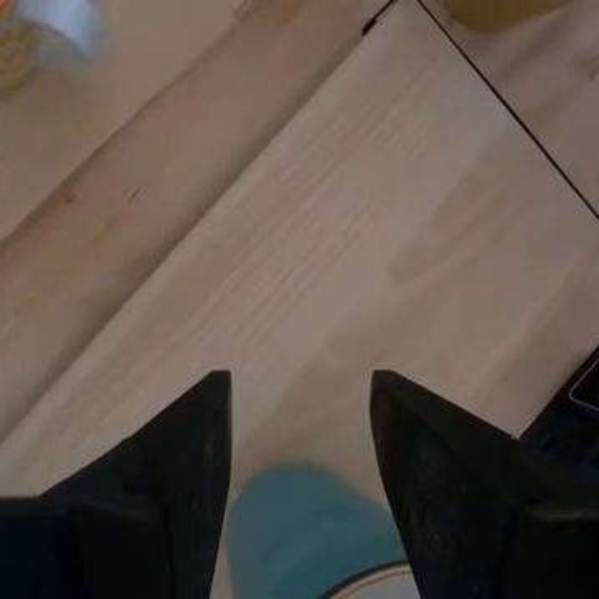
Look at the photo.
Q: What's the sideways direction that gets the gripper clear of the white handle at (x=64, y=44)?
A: right
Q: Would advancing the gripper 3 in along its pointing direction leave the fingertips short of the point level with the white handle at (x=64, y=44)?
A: yes
